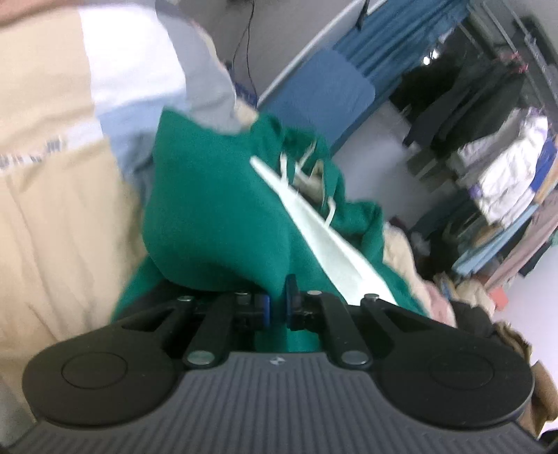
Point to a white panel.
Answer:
(331,251)

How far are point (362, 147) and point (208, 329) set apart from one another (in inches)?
89.63

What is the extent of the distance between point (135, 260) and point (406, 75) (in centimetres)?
187.6

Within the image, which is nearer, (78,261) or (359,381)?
(359,381)

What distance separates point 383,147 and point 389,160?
0.13 meters

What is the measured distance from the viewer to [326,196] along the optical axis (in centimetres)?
41.5

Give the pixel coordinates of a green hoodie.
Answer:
(216, 217)

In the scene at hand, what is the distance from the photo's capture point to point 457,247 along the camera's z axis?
1.60m

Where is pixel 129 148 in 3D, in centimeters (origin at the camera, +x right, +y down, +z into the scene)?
(-17.3, -8.3, 26.2)

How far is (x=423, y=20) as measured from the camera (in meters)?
1.40

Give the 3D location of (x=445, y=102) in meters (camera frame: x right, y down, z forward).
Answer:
(0.846, -0.601, 1.037)

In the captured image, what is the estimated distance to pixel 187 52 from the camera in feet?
1.24

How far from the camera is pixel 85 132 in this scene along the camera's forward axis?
21.8 cm

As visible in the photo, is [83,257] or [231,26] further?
[231,26]

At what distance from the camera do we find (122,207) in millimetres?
223

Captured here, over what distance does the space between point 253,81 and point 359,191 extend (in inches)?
59.93

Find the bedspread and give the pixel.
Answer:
[52,175]

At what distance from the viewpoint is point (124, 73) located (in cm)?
26.5

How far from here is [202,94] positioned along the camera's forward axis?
392 mm

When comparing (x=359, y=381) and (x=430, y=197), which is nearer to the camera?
(x=359, y=381)

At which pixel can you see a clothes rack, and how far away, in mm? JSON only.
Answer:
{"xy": [488, 157], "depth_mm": 1111}
